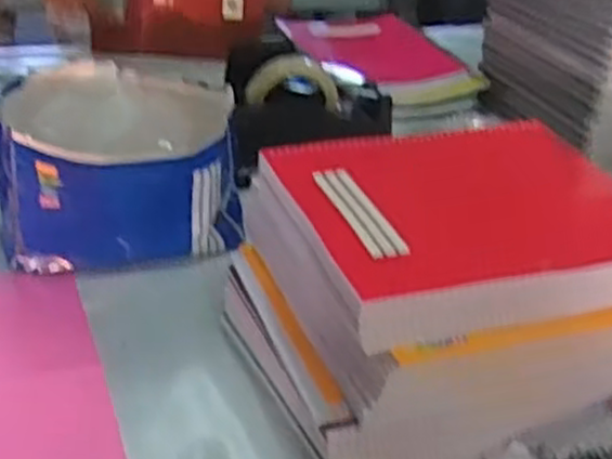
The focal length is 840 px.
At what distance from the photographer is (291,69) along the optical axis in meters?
0.87

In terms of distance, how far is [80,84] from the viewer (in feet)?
2.68

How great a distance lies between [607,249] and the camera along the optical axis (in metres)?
0.63

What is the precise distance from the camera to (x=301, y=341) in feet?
1.95

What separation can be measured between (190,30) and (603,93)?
536 mm

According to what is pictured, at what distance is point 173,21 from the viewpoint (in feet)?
3.67

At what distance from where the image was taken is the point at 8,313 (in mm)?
669

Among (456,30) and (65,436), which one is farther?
(456,30)

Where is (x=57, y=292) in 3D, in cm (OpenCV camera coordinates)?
(-20.8, 5.3, 69.6)

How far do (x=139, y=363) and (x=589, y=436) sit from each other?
0.34 metres

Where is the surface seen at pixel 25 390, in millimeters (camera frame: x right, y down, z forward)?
(-208, 119, 615)

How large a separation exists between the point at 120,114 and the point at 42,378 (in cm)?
32.1

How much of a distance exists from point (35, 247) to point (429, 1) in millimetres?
1318

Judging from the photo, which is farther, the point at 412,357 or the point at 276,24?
the point at 276,24

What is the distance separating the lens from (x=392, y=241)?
53.3cm

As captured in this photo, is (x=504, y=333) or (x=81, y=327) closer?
(x=504, y=333)

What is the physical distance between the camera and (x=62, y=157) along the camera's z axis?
65.5 cm

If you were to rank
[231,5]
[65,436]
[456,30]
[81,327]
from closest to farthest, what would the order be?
1. [65,436]
2. [81,327]
3. [231,5]
4. [456,30]

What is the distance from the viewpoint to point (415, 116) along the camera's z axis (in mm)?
1015

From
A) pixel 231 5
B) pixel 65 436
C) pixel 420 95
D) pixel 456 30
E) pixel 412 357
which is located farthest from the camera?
pixel 456 30

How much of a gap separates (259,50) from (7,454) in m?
0.47

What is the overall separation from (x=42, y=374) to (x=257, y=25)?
66.0cm

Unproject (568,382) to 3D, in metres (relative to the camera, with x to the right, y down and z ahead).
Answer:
(0.185, 0.108, 0.600)
